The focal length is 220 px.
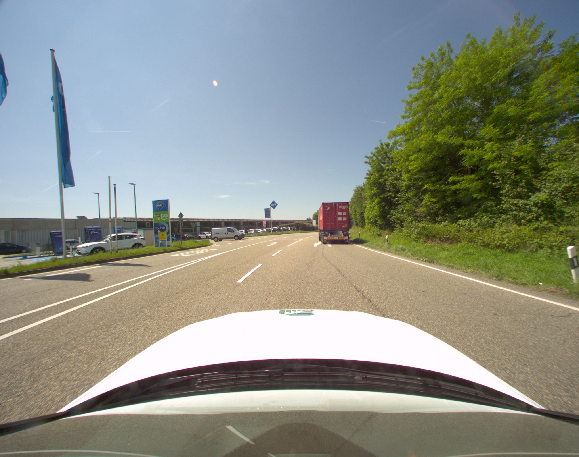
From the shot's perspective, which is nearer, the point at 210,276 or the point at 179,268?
the point at 210,276

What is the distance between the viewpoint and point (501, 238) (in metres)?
8.98

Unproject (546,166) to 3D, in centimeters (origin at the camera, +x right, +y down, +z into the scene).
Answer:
(1026, -242, 878)

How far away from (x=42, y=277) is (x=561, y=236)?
16.8 meters

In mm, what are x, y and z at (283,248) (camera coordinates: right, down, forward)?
(-764, 1589, 16431)

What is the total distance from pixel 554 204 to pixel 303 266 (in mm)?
9621

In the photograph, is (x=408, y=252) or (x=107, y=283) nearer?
(x=107, y=283)

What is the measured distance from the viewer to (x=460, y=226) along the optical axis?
12.6 metres

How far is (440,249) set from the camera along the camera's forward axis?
11.4 meters

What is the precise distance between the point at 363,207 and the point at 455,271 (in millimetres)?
31348

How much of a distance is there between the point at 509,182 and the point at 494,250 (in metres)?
3.05

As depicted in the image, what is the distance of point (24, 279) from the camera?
22.8ft

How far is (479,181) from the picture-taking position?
13.5 metres

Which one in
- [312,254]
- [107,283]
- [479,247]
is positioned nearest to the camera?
[107,283]

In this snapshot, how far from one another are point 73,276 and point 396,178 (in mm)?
21496

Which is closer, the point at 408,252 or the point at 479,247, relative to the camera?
the point at 479,247

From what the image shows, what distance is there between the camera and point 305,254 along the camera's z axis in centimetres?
1269

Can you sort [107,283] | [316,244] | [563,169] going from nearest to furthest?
[107,283] → [563,169] → [316,244]

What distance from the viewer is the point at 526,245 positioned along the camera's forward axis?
8012mm

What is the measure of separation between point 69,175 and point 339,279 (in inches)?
549

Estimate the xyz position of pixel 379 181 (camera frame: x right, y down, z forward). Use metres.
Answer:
(8.59, -4.56, 21.75)

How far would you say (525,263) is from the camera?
6.45 m

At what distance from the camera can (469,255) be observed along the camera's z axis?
8804mm
